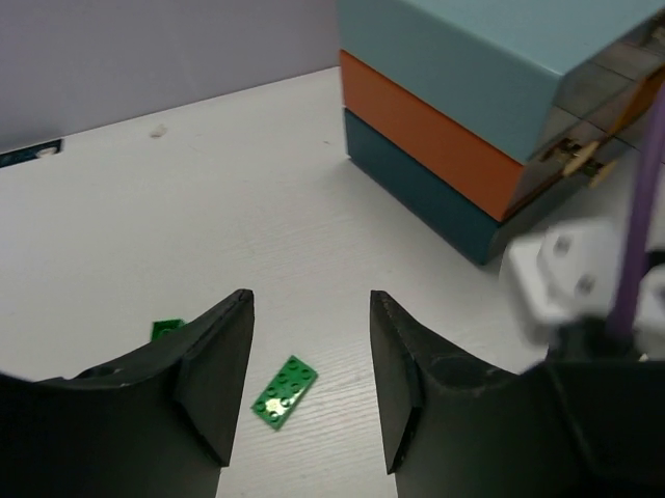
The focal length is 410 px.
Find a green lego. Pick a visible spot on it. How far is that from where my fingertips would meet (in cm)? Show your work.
Where the fingertips would meet: at (310, 298), depth ≈ 14.9 cm
Green lego: at (275, 404), depth ≈ 38.2 cm
Forward = object depth − fingertip depth = 38.2 − 14.9 = 23.3 cm
Right of the fingertips ≈ -4.1 cm
Down from the fingertips ≈ 12.5 cm
Straight-line distance = √(forward² + right² + down²) = √(23.3² + (-4.1)² + 12.5²) = 26.8 cm
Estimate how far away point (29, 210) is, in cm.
56.7
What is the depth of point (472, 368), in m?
0.077
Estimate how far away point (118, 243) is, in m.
0.516
